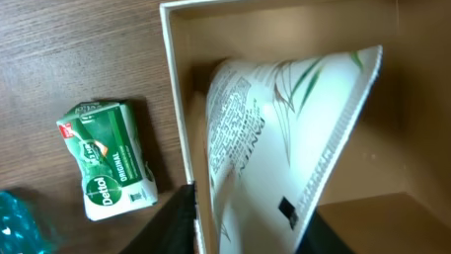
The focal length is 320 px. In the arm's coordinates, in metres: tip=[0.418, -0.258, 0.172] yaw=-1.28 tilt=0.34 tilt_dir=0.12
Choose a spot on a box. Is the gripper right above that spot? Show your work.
Box: pixel (413, 206)
Going straight down, the gripper lands at: (227, 101)
Error right in the picture ≈ 0.159 m
Error up in the picture ≈ -0.087 m
Picture right, in the arm's axes = (cos(yaw), sin(yaw)) = (cos(-1.28), sin(-1.28)) = (0.287, -0.958)
Picture up, in the arm's axes = (-sin(yaw), cos(yaw)) = (0.958, 0.287)
Move = error right × picture right + error up × picture up = 0.159 × (0.287, -0.958) + (-0.087) × (0.958, 0.287) = (-0.038, -0.177) m
Target = tip + move = (0.418, -0.258) + (-0.038, -0.177) = (0.380, -0.435) m
Length of the move = √((-0.038)² + (-0.177)²) = 0.181 m
Lined up (within 0.02 m)? 0.181 ≥ 0.02, so no
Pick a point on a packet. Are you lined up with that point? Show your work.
Packet: pixel (97, 126)
Going straight down, the gripper lands at: (227, 101)
Error right in the picture ≈ -0.100 m
Error up in the picture ≈ -0.014 m
Picture right, in the arm's axes = (cos(yaw), sin(yaw)) = (cos(-1.28), sin(-1.28)) = (0.287, -0.958)
Picture up, in the arm's axes = (-sin(yaw), cos(yaw)) = (0.958, 0.287)
Move = error right × picture right + error up × picture up = -0.100 × (0.287, -0.958) + (-0.014) × (0.958, 0.287) = (-0.042, 0.092) m
Target = tip + move = (0.418, -0.258) + (-0.042, 0.092) = (0.376, -0.166) m
Length of the move = √((-0.042)² + 0.092²) = 0.101 m
Lined up (within 0.02 m)? 0.101 ≥ 0.02, so no
